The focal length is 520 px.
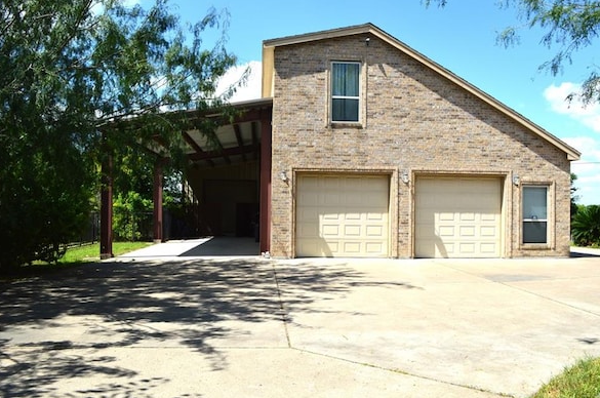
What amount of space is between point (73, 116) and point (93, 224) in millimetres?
16022

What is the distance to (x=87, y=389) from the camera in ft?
15.1

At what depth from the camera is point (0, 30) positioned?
307 inches

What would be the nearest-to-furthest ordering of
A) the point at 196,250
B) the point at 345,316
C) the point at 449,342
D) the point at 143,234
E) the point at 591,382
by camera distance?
the point at 591,382
the point at 449,342
the point at 345,316
the point at 196,250
the point at 143,234

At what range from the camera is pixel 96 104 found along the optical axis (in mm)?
8885

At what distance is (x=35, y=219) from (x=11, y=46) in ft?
16.5

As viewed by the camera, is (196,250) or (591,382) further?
(196,250)

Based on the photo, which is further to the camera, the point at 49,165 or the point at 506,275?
the point at 506,275

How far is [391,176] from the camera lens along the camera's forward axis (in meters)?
15.7

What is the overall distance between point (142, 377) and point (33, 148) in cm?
486

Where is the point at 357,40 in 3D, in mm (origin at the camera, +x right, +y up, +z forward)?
(1735, 4781, 15599)

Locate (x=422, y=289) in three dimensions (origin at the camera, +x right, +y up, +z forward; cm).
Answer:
(240, -178, 1013)

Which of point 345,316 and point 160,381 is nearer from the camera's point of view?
point 160,381

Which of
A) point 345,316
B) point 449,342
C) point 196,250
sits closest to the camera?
point 449,342

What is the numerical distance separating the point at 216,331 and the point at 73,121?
4.10 meters

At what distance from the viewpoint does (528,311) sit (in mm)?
8037

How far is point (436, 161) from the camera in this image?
15.8 m

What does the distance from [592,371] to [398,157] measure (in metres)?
11.3

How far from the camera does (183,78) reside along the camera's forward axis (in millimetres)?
10634

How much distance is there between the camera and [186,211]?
2942 cm

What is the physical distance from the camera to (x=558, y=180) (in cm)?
1635

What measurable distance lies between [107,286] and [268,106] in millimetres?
7422

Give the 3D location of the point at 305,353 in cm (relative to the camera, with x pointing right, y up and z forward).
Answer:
(6, -171, 572)
